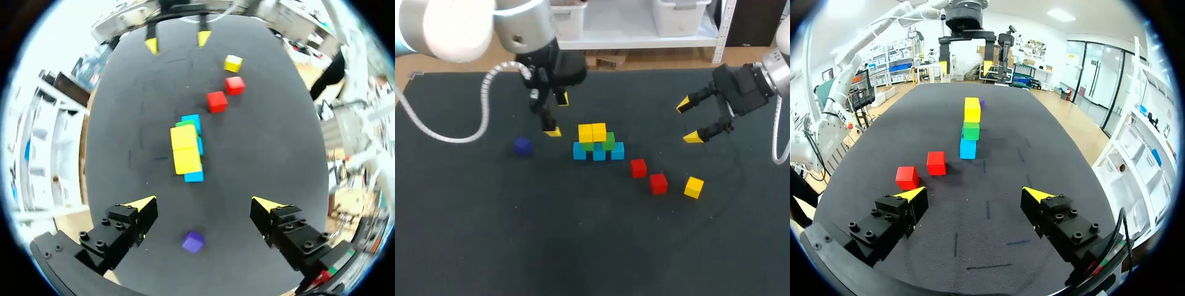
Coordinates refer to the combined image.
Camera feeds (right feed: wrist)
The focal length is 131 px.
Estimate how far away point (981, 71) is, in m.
3.35
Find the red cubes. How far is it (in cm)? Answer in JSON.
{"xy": [936, 162], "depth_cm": 20.7}
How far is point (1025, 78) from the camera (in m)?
3.57
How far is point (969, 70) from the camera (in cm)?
364.3
